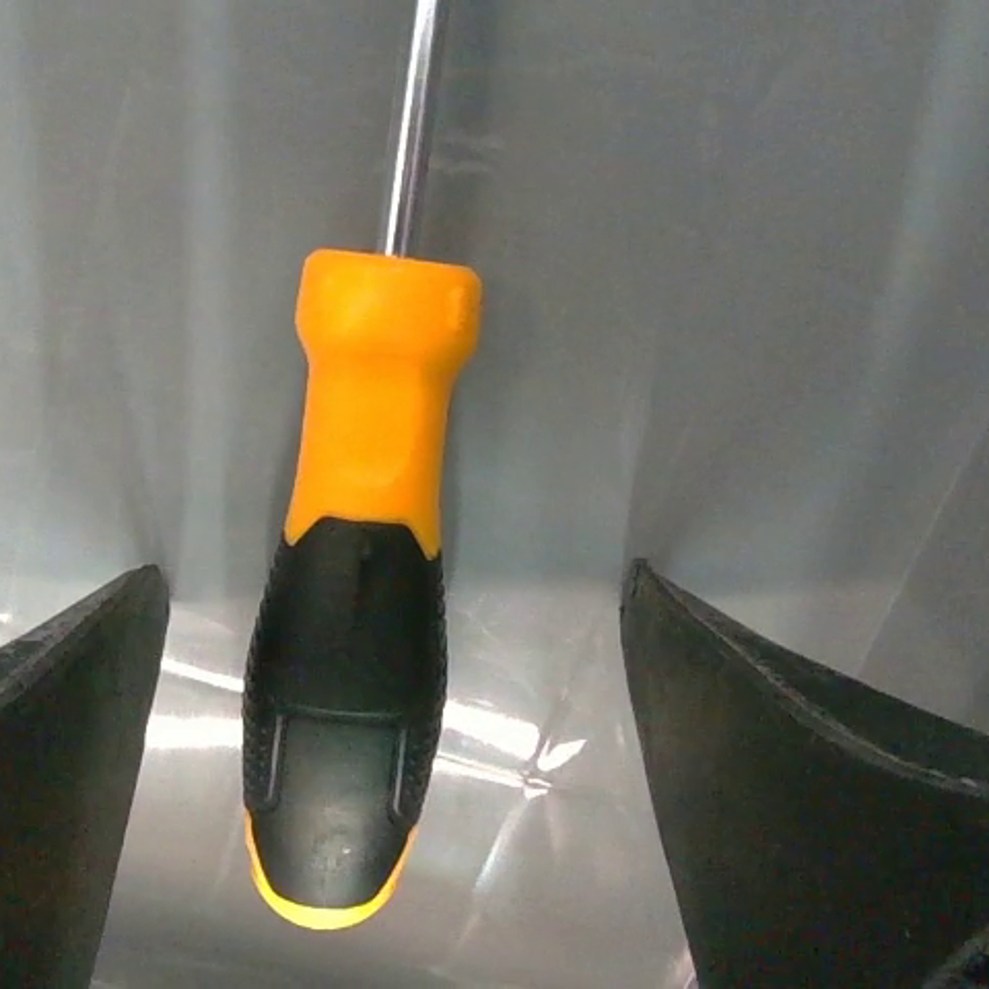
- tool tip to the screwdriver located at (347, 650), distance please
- Approximately 2.5 cm.
